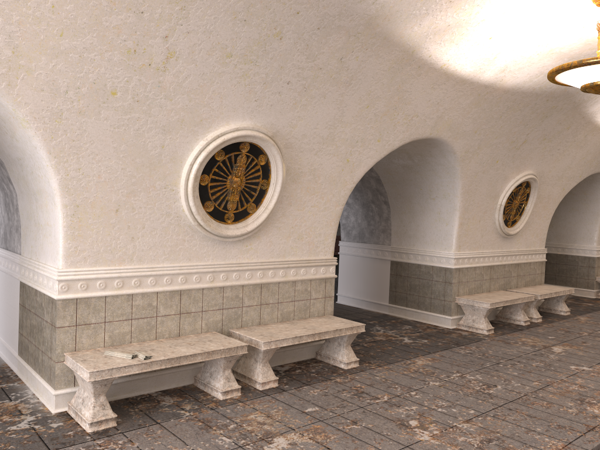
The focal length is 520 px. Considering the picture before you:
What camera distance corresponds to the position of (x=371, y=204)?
958 cm

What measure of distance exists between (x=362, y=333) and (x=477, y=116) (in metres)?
3.51

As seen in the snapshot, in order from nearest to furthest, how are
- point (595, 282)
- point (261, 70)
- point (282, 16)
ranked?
1. point (282, 16)
2. point (261, 70)
3. point (595, 282)

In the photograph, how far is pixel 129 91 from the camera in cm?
429

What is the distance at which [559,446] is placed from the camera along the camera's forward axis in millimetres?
4165

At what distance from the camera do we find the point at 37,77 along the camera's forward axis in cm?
384

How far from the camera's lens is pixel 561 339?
7907 millimetres

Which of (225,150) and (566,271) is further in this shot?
(566,271)

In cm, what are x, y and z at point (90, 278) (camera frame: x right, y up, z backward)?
(-184, -47, -457)

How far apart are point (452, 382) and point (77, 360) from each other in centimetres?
382

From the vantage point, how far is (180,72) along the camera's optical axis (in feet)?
14.5

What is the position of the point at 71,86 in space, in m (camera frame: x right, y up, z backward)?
(-1.76, 1.07, -4.01)

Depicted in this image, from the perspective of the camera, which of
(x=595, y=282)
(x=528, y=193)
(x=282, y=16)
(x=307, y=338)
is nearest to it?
(x=282, y=16)

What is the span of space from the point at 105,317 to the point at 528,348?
18.5 ft

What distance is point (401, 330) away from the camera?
26.5ft

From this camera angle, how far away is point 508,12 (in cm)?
524

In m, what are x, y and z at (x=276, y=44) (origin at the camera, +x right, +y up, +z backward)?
(-0.21, 1.62, -4.66)

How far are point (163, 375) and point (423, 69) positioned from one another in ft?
14.0

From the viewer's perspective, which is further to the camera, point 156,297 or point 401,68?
point 401,68

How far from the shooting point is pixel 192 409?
4.64 m

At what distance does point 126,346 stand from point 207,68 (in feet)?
8.53

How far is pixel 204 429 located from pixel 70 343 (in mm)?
1397

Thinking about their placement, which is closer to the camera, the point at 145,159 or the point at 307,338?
the point at 145,159
